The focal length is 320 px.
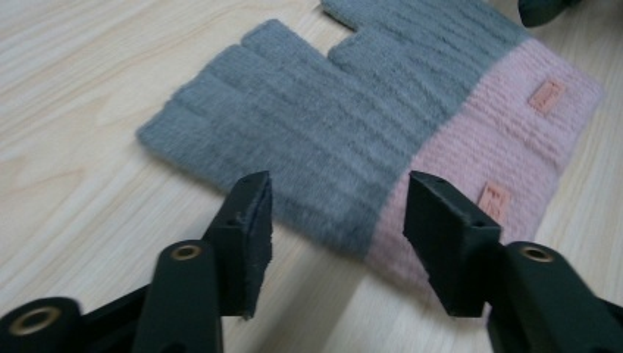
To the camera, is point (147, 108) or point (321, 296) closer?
point (321, 296)

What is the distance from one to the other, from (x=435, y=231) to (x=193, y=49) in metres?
0.144

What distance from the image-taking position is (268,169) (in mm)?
128

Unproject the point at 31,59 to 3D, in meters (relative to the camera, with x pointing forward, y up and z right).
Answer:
(0.144, 0.053, -0.127)

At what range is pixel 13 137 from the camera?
4.98 inches

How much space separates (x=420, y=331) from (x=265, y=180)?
0.271ft

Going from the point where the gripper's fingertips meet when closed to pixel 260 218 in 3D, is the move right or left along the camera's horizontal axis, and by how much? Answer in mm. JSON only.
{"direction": "left", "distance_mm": 23}

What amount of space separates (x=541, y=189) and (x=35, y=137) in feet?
0.699

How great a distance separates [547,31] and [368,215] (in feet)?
0.637

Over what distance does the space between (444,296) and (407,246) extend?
4.4cm

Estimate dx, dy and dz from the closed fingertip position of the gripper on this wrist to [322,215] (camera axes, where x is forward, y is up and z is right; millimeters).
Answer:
(11, -8, -5)

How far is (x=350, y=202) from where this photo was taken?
0.127 metres

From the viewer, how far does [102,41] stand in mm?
154

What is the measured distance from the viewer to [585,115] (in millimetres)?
172

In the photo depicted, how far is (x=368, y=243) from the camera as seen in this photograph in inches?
4.83

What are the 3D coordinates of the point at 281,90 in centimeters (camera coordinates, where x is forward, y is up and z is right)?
(14.7, 4.0, -1.4)

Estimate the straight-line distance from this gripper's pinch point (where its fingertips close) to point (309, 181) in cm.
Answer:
1.9

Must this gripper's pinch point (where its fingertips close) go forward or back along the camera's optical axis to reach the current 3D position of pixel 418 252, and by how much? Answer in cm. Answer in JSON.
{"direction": "back", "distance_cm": 2.1}

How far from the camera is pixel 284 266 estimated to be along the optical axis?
4.77 inches

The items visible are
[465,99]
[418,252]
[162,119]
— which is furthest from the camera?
[465,99]

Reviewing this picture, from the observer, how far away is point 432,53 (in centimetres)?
17.0

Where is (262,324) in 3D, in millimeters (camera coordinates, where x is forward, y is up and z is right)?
(111, -52, -17)

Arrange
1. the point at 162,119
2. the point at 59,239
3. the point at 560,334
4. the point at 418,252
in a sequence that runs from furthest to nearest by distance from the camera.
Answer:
the point at 162,119
the point at 59,239
the point at 418,252
the point at 560,334

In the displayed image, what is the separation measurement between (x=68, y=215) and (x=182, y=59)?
0.087 m

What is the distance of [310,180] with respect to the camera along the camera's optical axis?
12.8 cm

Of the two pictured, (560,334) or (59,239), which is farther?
(59,239)

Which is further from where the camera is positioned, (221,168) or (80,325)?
(221,168)
